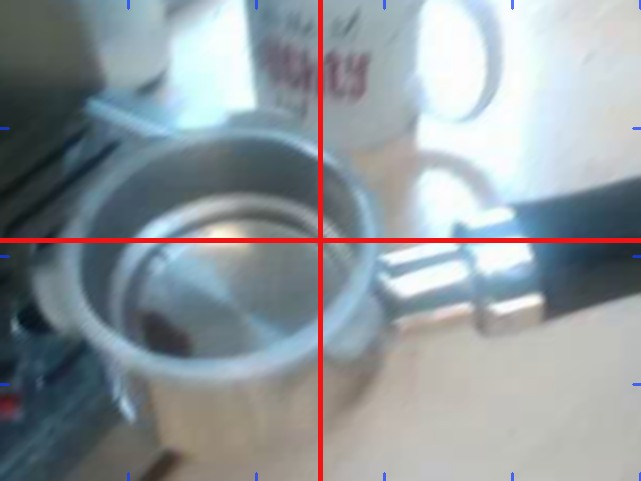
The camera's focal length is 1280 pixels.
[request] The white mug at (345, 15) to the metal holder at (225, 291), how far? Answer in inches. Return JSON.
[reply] {"value_in": 11.4}
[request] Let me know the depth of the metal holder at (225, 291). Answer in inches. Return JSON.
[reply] {"value_in": 11.3}
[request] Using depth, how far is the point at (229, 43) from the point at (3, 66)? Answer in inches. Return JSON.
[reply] {"value_in": 7.4}
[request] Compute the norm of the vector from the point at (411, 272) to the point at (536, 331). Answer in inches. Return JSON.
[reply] {"value_in": 10.4}
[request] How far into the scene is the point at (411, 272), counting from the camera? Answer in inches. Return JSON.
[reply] {"value_in": 10.4}
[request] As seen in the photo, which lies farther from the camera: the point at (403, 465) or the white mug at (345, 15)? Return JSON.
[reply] {"value": "white mug at (345, 15)"}
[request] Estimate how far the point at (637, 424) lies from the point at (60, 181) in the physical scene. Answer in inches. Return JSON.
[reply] {"value_in": 9.5}
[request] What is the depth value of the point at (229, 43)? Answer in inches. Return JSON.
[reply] {"value_in": 26.7}
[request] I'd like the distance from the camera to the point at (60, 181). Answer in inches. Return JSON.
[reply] {"value_in": 20.0}
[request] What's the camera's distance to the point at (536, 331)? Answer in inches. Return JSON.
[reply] {"value_in": 20.4}
